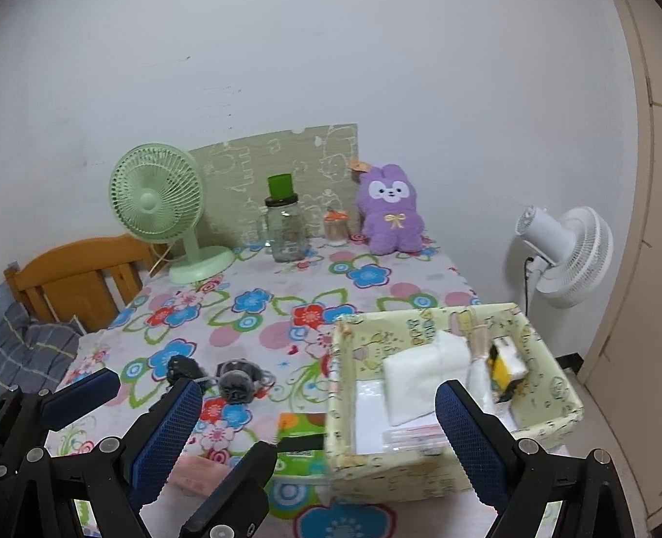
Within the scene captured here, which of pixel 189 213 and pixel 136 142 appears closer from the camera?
pixel 189 213

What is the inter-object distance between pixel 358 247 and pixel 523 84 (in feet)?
2.188

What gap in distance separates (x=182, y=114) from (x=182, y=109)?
0.044ft

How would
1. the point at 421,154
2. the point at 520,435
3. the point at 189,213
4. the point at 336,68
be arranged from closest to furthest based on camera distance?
the point at 520,435 → the point at 189,213 → the point at 336,68 → the point at 421,154

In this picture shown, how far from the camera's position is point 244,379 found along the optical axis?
0.999 feet

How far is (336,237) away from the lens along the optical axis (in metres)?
0.703

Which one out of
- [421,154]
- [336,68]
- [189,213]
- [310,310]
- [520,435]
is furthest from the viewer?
[421,154]

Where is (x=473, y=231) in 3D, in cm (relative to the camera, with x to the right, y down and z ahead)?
(40.0, -11.3, 77.2)

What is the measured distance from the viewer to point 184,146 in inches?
25.87

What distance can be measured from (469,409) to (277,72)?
74.3cm

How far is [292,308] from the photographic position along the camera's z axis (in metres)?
0.484

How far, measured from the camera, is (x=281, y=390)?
0.328m

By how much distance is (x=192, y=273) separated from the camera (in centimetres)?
62.6

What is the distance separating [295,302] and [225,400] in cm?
22.1

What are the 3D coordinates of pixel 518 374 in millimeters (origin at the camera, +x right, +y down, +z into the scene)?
(168, 88, 215)

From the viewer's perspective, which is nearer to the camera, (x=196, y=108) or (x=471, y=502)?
(x=471, y=502)

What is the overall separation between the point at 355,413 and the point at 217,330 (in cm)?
27.3

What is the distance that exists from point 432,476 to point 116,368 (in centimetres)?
46.9

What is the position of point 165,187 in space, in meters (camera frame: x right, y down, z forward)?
(-0.305, -0.160, 0.486)

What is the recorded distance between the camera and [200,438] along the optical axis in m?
0.267

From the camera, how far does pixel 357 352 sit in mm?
297

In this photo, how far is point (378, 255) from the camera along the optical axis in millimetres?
634

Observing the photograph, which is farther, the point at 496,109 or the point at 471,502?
the point at 496,109
